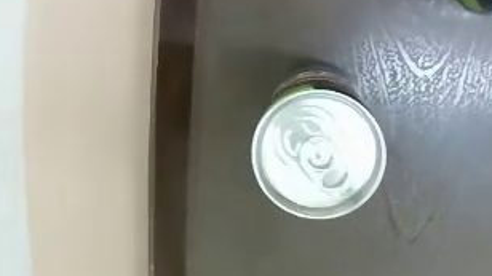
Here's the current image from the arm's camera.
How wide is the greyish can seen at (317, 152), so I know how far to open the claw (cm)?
5.3
